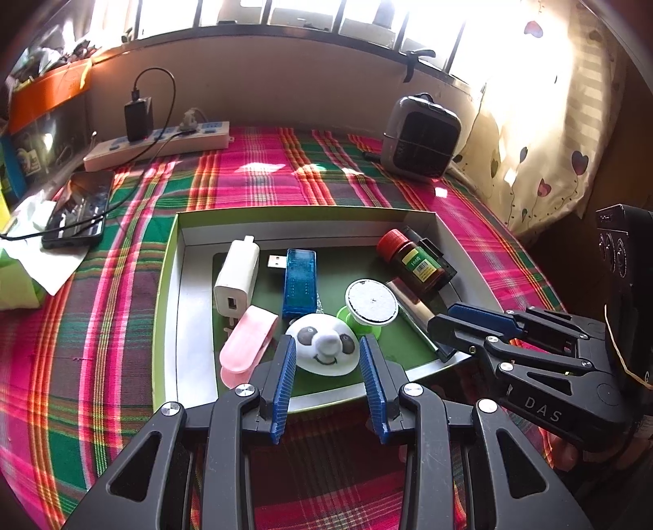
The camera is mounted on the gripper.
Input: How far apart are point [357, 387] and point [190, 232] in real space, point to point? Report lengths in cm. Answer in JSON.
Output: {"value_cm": 16.8}
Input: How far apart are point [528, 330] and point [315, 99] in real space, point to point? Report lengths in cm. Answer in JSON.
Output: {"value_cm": 52.4}
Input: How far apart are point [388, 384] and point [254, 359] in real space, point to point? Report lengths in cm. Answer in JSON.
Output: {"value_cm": 7.0}
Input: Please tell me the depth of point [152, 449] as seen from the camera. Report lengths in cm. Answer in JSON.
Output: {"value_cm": 4.8}
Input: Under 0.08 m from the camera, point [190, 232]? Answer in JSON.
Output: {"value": false}
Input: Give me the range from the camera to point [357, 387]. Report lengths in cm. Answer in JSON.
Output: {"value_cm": 14.5}
